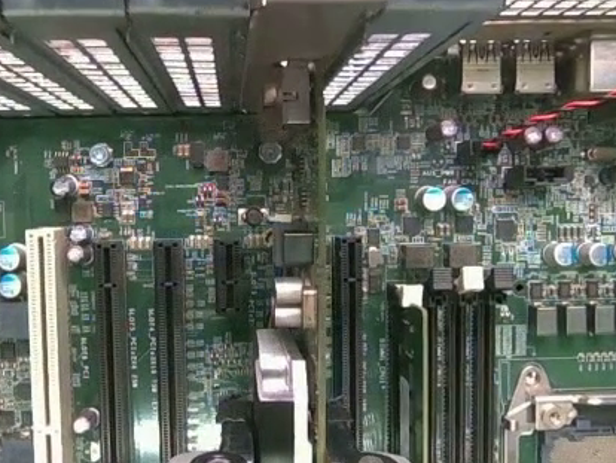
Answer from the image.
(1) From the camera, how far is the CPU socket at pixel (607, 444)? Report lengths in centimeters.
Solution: 22.3
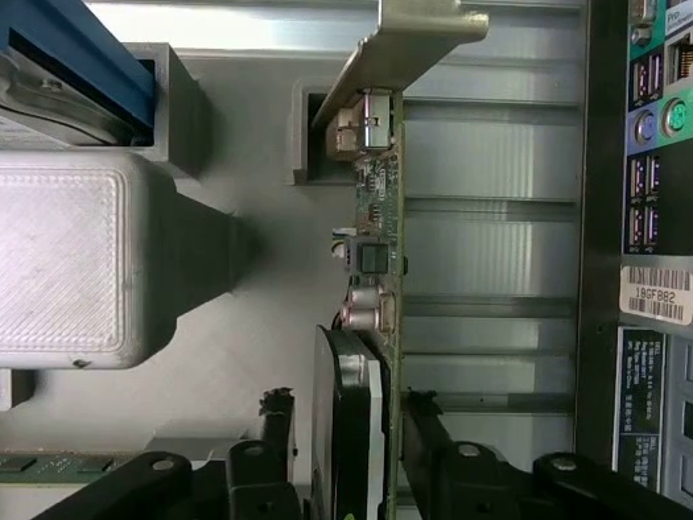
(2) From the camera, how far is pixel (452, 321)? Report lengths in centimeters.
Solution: 21.6
